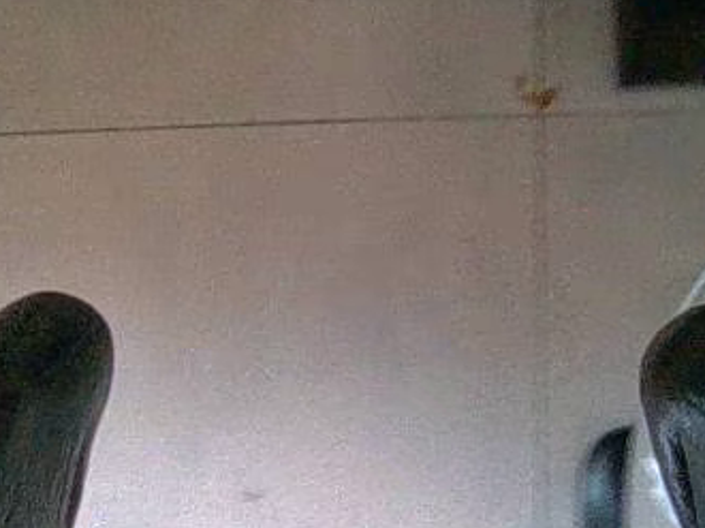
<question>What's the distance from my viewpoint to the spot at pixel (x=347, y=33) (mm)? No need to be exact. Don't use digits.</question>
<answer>five hundred seventy-eight millimetres</answer>
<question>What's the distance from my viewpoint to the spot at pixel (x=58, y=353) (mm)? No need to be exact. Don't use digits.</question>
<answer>eighty-seven millimetres</answer>
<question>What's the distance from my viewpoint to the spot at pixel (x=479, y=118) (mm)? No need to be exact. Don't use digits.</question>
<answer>five hundred seventy-two millimetres</answer>
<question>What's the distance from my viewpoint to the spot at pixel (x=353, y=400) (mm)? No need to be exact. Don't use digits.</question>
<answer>five hundred seventy-two millimetres</answer>
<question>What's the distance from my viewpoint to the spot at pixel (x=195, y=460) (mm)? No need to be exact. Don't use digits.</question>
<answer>five hundred seventy-five millimetres</answer>
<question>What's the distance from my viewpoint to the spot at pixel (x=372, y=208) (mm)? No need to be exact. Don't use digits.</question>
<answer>five hundred seventy-three millimetres</answer>
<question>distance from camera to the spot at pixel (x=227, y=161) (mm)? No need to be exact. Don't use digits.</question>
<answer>five hundred seventy-six millimetres</answer>
